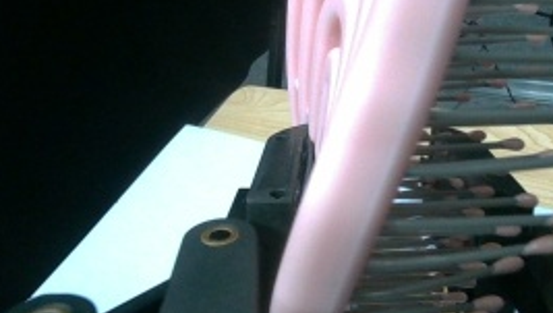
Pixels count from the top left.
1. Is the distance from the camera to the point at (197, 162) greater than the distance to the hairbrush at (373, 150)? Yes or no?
yes
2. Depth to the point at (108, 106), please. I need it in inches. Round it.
40
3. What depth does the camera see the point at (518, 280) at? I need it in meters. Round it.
0.07
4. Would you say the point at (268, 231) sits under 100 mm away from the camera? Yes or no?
yes
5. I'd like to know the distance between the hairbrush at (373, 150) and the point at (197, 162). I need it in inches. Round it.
19
